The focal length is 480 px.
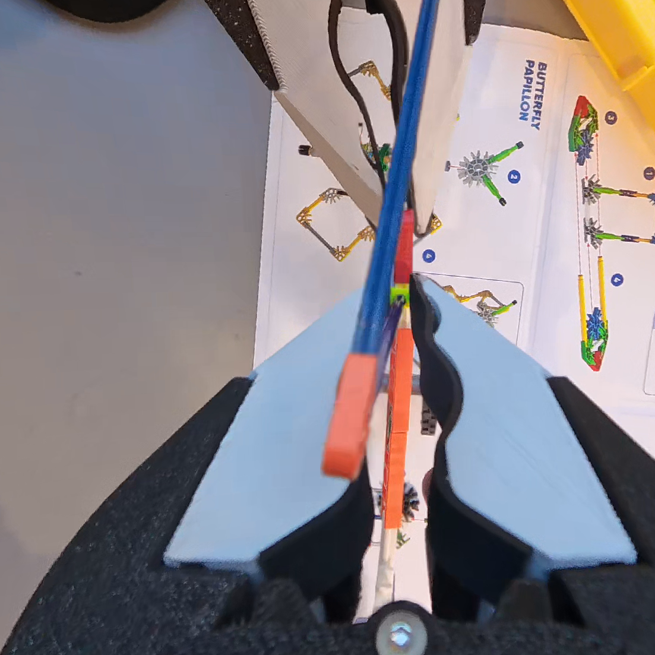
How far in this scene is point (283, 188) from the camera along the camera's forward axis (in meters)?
0.251

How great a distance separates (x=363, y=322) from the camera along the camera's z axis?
0.092 metres

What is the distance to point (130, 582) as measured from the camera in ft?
0.215

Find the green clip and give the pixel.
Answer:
(398, 293)

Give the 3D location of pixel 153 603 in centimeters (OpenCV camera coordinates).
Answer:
(-2.0, 3.4, 6.3)

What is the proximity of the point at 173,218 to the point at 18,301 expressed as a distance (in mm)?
88

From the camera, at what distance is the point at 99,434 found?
274mm

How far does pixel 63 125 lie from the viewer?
0.260 metres

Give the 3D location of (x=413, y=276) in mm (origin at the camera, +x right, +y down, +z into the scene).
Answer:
(28, -16, 145)

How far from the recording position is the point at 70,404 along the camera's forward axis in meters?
0.274

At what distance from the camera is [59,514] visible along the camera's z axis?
0.281 meters

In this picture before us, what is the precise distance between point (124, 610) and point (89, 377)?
22.9cm

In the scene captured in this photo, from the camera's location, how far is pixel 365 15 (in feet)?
0.781
